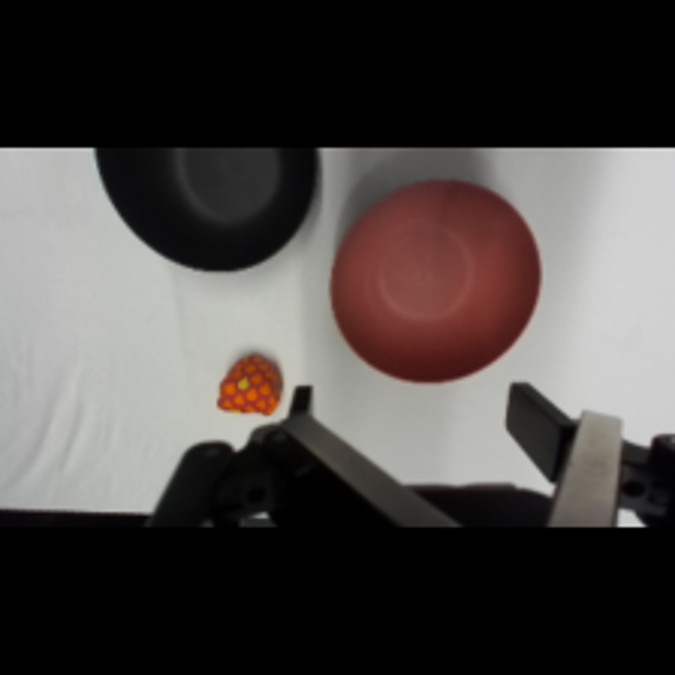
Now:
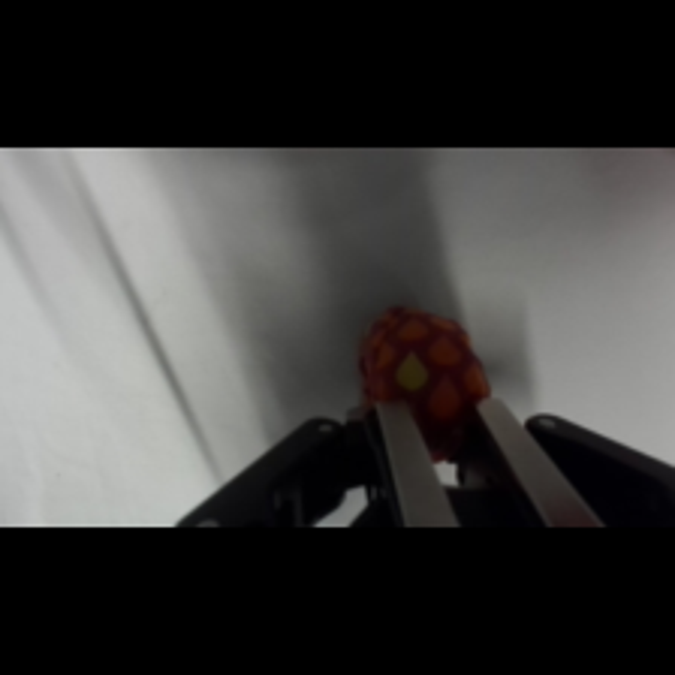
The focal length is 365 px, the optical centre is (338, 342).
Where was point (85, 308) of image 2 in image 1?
[125, 306]
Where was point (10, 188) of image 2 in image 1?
[110, 254]
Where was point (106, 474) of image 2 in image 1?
[112, 374]
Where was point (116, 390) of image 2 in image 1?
[128, 341]
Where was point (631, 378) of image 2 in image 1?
[337, 401]
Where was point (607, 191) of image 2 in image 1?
[338, 331]
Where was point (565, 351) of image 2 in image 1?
[314, 383]
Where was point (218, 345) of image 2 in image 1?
[176, 337]
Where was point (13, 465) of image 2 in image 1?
[72, 357]
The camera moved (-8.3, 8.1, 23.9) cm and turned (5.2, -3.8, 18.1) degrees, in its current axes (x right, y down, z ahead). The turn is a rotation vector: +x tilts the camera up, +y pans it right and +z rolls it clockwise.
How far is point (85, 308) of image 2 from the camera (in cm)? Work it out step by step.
In image 1: (125, 306)
Lens distortion: small
With the camera's turn undone = (125, 306) rotated by (-5.2, 3.8, -18.1) degrees = (160, 401)
Shift in y = 401 - 308 = 93 px
Pixels from centre = 401 - 342 = 59 px
Depth = (focal length · move down - pixels from centre · move ahead) / shift = (365 · 8.1 - 59 · 23.9) / 93 = (2956.5 - 1410.1) / 93 = 1546.4 / 93 = 16.6 cm
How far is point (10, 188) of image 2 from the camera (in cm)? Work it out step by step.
In image 1: (110, 254)
Lens distortion: small
With the camera's turn undone = (110, 254) rotated by (-5.2, 3.8, -18.1) degrees = (134, 358)
Shift in y = 358 - 188 = 170 px
Pixels from centre = 358 - 342 = 16 px
Depth = (focal length · move down - pixels from centre · move ahead) / shift = (365 · 8.1 - 16 · 23.9) / 170 = (2956.5 - 382.4) / 170 = 2574.1 / 170 = 15.1 cm
